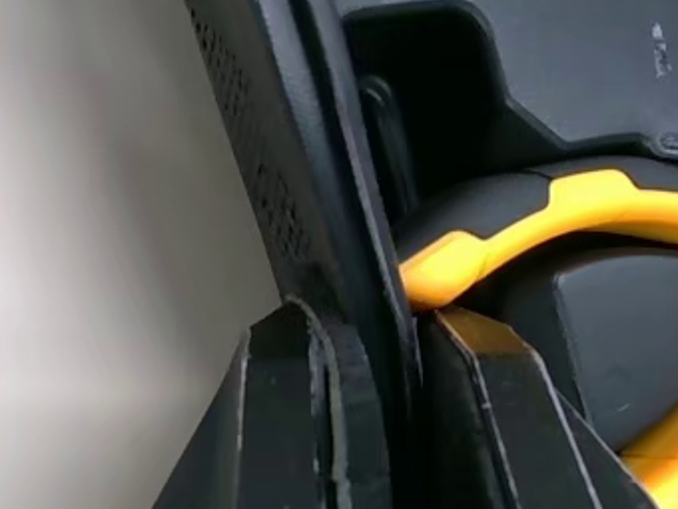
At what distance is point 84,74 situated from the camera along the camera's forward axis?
0.113 m

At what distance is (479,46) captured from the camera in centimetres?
9.6

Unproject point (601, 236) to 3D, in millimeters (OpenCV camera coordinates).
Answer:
(35, -2, 105)

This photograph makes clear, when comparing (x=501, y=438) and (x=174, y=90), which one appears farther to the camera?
(x=174, y=90)

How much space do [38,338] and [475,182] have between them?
0.193 ft

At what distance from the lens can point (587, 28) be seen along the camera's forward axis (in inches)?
4.07

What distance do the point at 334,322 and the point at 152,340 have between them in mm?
36

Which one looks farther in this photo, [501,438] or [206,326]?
[206,326]

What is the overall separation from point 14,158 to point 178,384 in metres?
0.037

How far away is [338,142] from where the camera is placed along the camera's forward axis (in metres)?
0.080

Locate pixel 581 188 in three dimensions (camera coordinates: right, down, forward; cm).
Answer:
(2.9, -0.8, 9.6)

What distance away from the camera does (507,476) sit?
0.062 m

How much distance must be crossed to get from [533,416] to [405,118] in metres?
0.049

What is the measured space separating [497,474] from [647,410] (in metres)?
0.050

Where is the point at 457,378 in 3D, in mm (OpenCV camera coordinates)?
(11, 12, 73)

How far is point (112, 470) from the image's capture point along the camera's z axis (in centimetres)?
10.0

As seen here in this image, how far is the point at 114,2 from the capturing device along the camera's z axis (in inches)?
4.60

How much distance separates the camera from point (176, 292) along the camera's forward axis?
0.353 feet

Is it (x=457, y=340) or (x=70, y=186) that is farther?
(x=70, y=186)

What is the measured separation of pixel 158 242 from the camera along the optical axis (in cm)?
10.9
